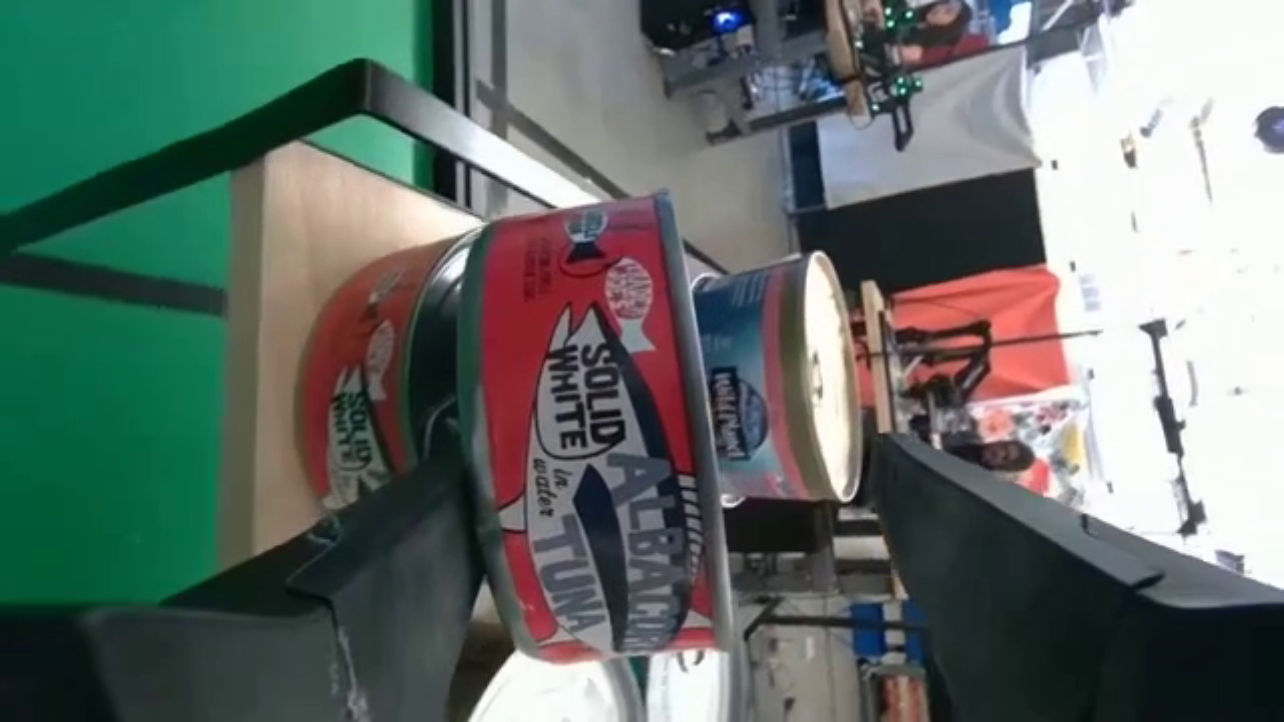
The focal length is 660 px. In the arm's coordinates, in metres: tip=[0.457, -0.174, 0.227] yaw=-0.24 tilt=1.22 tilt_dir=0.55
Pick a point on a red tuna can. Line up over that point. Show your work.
Red tuna can: pixel (582, 434)
Going straight down, the gripper lands at: (38, 529)
Error right in the image ≈ -0.026 m, after correcting for the viewing angle (in raw pixels, the point is right of the landing spot)
Error up in the image ≈ 0.001 m
Image right, in the arm's axes = (cos(yaw), sin(yaw)) = (cos(-0.24), sin(-0.24)) = (0.971, -0.238)
Image up, in the arm's axes = (-sin(yaw), cos(yaw)) = (0.238, 0.971)
Move = error right × image right + error up × image up = -0.026 × (0.971, -0.238) + 0.001 × (0.238, 0.971) = (-0.025, 0.007) m
New position = tip + move = (0.457, -0.174) + (-0.025, 0.007) = (0.432, -0.167) m
Distance to move = √((-0.025)² + 0.007²) = 0.026 m
Lined up before the move (within 0.02 m)? 0.026 ≥ 0.02, so no
